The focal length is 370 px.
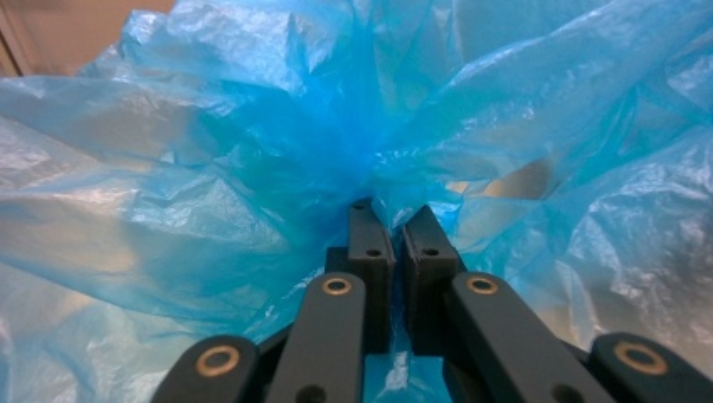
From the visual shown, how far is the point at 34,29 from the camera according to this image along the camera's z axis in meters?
1.15

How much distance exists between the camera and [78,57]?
1.25 metres

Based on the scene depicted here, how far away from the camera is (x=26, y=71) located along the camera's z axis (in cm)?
120.3

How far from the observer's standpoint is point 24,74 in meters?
1.20

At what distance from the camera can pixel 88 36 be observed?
1.23 metres
